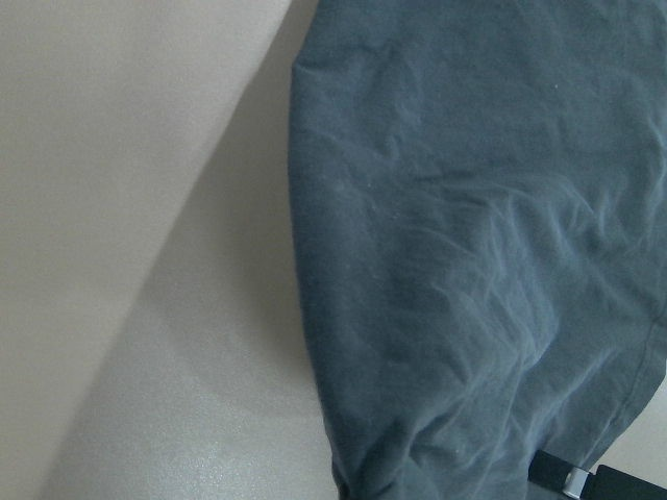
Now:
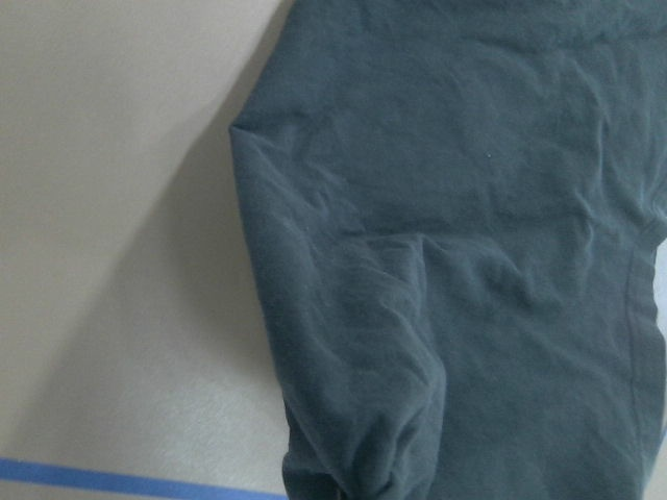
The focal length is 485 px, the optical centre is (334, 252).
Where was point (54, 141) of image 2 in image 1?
[22, 190]
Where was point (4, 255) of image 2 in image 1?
out of view
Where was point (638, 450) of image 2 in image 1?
out of view
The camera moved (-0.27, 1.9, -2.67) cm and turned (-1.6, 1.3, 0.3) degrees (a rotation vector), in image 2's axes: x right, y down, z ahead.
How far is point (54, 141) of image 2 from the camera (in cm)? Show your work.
Match in image 1: (22, 190)
Lens distortion: small
Without the rotation = (22, 190) rotated by (1.6, -1.3, -0.3) degrees = (5, 177)
Parallax in x = 5 - 54 = -49 px
Pixels from centre = 5 - 334 = -329 px
Depth = (focal length * move right - pixels from centre * move ahead) / parallax = (485 * (-0.27) - (-329) * (-2.67)) / (-49) = (-130.95 - 878.43) / (-49) = -1009.38 / (-49) = 20.6 cm
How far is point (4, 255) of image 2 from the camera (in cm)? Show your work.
Match in image 1: out of view, so can't triangulate
Depth by eye ~ 19.7 cm
